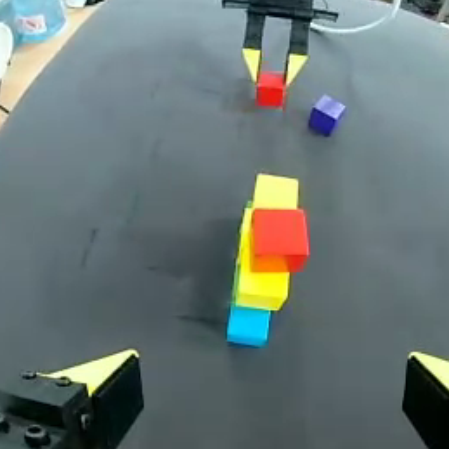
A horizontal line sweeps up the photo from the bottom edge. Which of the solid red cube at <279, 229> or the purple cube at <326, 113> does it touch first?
the solid red cube
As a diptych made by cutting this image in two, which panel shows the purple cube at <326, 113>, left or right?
right
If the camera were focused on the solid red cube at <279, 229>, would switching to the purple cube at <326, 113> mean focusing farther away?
yes
